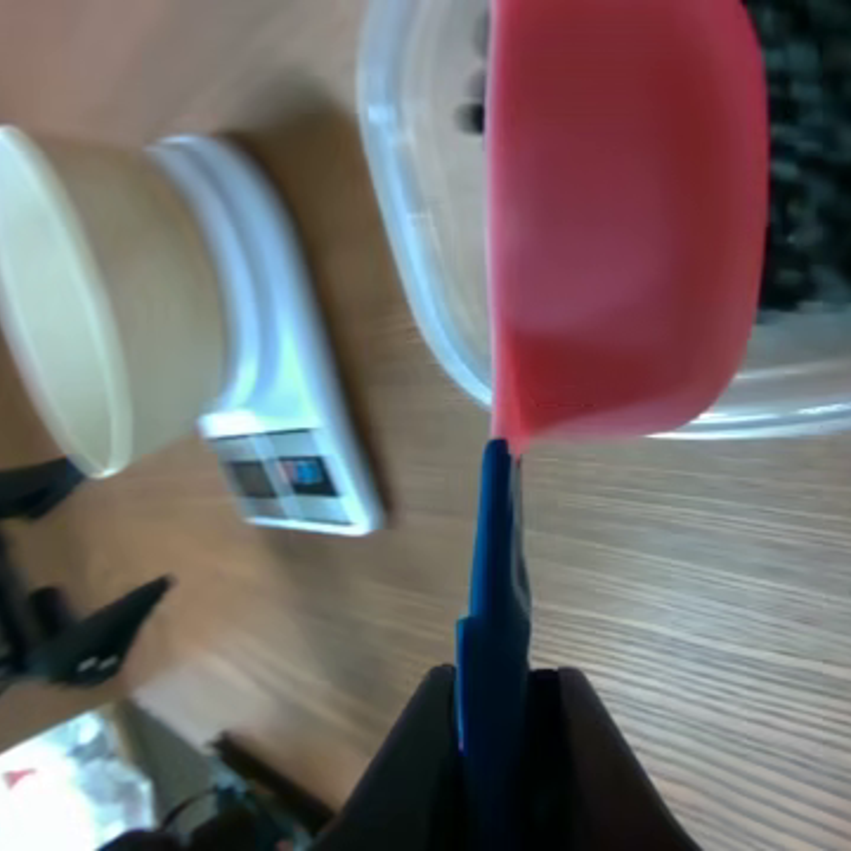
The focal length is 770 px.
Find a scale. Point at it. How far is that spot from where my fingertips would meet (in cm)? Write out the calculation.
Where the fingertips would meet: at (510, 705), depth ≈ 9.5 cm
Scale: at (275, 426), depth ≈ 40.8 cm
Ahead = object depth − fingertip depth = 40.8 − 9.5 = 31.3 cm
Right of the fingertips ≈ -12.6 cm
Down from the fingertips ≈ -3.3 cm
Distance = √(ahead² + right² + down²) = √(31.3² + (-12.6)² + (-3.3)²) = 33.9 cm
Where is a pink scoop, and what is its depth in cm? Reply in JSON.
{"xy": [627, 91], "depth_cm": 11.0}
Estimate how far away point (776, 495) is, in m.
0.232
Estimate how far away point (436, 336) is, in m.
0.202
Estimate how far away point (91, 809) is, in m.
1.957
